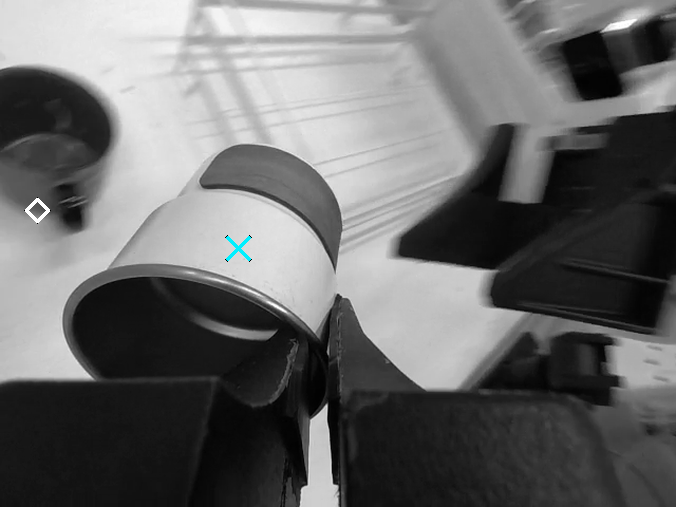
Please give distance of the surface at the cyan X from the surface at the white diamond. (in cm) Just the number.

33.6

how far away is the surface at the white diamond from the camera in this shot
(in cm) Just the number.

34.5

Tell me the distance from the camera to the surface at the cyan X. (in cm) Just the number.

10.7

